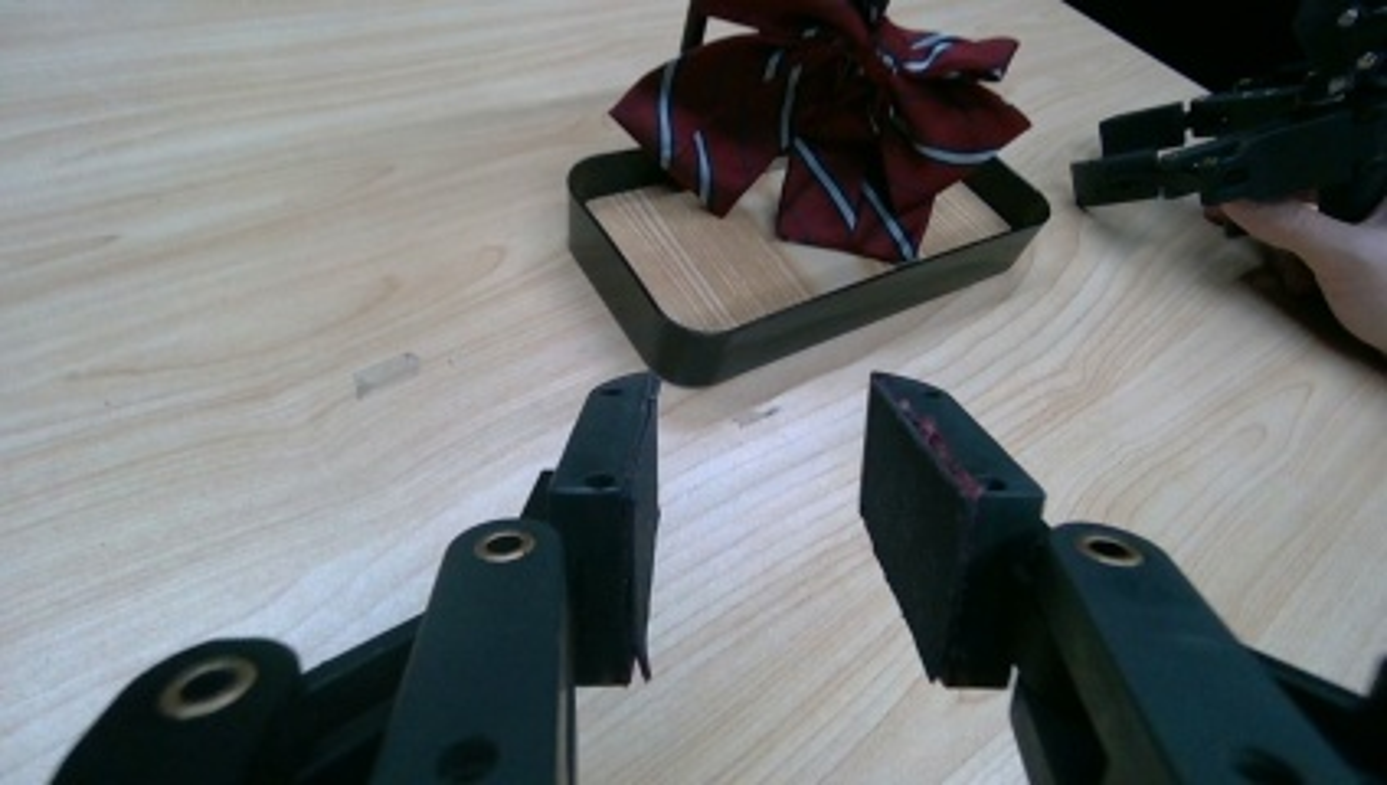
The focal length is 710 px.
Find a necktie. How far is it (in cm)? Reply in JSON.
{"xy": [839, 89], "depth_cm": 26.0}
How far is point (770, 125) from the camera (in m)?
0.28
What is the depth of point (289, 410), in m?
0.22
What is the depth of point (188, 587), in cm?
18.4
